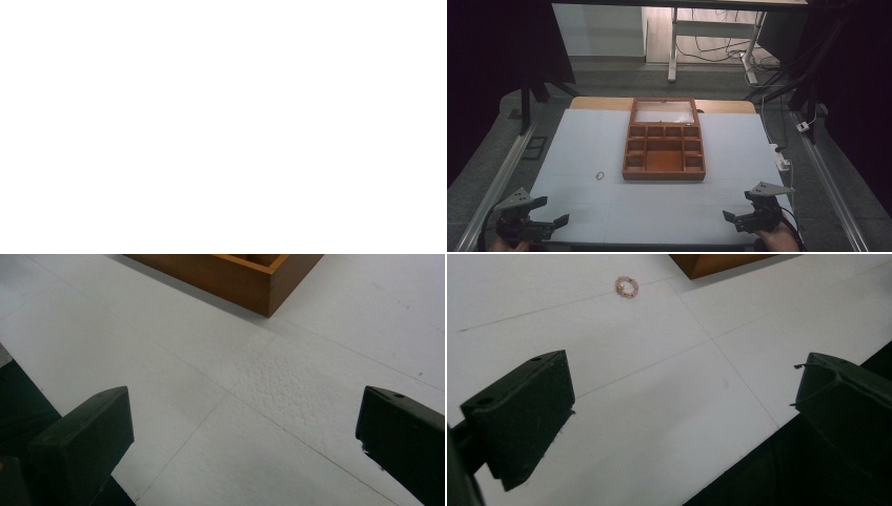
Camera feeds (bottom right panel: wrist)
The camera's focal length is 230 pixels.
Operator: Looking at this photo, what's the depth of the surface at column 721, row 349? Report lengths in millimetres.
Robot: The camera is 232 mm from the surface at column 721, row 349.
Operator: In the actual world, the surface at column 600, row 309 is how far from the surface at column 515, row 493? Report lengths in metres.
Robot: Approximately 0.161 m.
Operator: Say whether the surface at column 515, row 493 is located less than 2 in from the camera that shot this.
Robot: no
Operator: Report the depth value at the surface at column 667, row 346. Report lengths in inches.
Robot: It's roughly 8.6 in from the lens.
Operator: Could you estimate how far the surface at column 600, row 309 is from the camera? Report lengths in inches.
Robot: 8.6 in from the camera.
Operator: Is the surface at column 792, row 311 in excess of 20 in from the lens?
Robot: no
